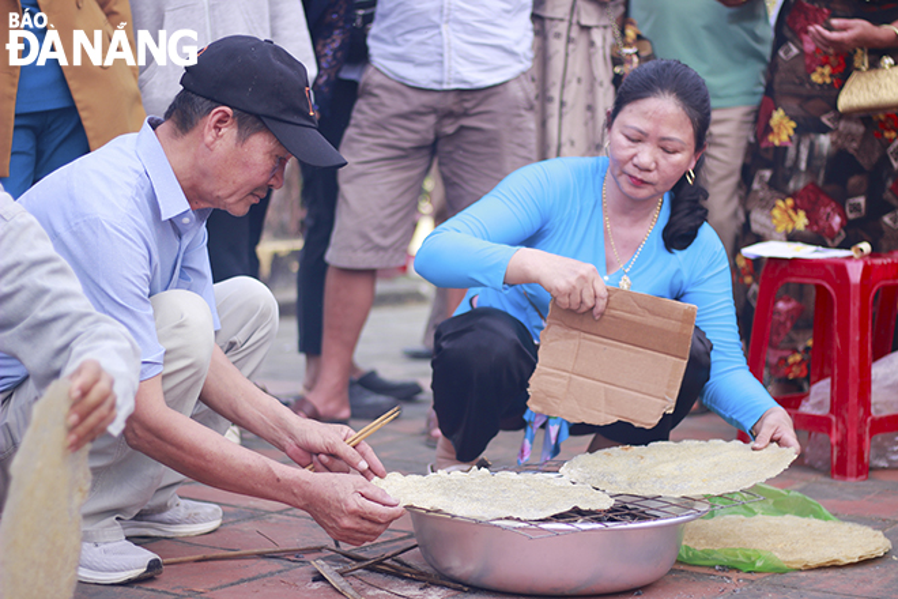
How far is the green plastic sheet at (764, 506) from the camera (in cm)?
339.2
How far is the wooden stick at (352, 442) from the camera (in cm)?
310.4
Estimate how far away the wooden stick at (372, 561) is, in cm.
309.3
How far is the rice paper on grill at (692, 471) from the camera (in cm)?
319.0
